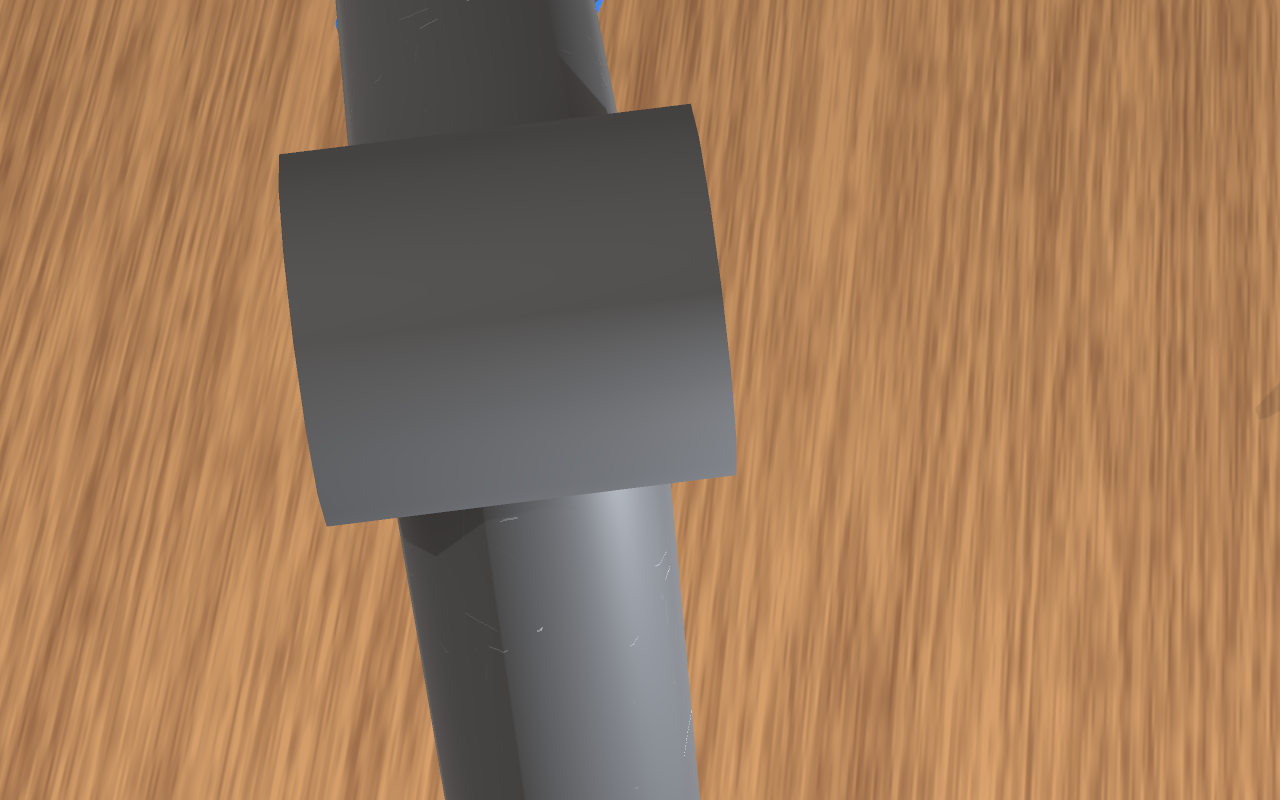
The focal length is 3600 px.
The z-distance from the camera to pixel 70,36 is 9 ft.
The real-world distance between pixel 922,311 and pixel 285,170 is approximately 5 ft.
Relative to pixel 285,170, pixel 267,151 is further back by 5 ft.
